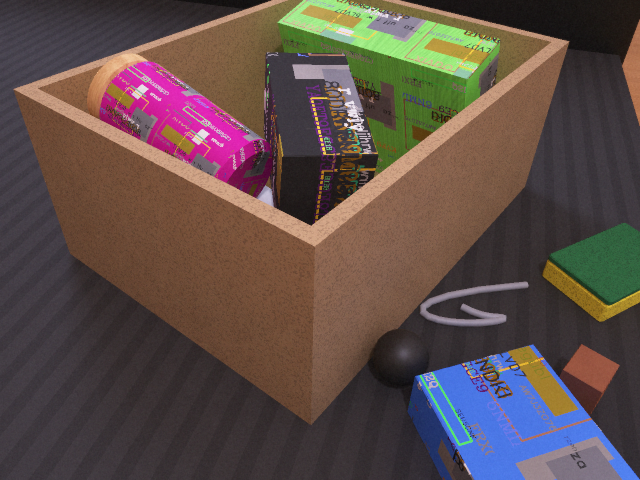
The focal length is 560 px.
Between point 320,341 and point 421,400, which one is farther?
point 421,400

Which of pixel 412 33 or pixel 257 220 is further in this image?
pixel 412 33

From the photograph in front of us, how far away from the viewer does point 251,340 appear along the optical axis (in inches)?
15.74

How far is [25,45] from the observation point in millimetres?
954

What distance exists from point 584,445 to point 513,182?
0.316m

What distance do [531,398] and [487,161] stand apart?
20.9 centimetres

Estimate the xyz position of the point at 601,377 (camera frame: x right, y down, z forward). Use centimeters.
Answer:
(20.1, 9.8, 40.1)

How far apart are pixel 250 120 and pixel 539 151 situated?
14.49 inches

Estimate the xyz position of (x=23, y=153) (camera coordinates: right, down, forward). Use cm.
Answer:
(-36.2, -10.6, 68.7)

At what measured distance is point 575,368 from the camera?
15.99 inches

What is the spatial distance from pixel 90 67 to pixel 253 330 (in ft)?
0.881

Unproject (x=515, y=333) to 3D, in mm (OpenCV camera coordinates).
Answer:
(167, 80, 480)

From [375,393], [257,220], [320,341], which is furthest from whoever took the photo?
[375,393]

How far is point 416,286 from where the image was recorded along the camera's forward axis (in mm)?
475

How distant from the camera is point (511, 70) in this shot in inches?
22.97

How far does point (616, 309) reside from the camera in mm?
490

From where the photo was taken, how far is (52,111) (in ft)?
1.362

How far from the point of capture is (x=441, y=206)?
44.1 centimetres

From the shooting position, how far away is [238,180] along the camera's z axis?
1.318 feet

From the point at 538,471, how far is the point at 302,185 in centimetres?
23.4

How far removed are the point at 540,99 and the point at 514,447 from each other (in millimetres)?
346

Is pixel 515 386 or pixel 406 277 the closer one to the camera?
pixel 515 386

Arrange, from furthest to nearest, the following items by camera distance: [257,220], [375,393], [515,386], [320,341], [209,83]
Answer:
[209,83]
[375,393]
[515,386]
[320,341]
[257,220]
